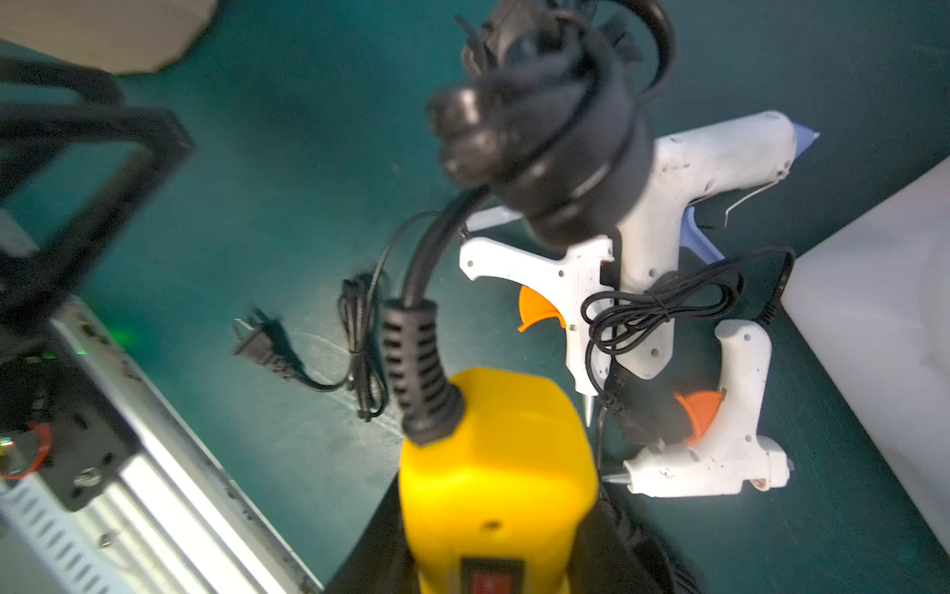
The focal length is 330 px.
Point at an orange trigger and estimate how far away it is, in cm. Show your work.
Position in the image: (536, 308)
Opposite edges: (518, 308), (556, 308)
Apparent size = 556 - 518 = 38 px
Actual size ≈ 2.6 cm
Distance = focal length * actual size / apparent size = 330 * 2.6 / 38 = 22.6 cm
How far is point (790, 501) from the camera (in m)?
0.24
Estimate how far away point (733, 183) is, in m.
0.21
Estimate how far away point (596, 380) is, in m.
0.23
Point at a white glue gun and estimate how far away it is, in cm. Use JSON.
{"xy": [707, 465], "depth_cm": 22.6}
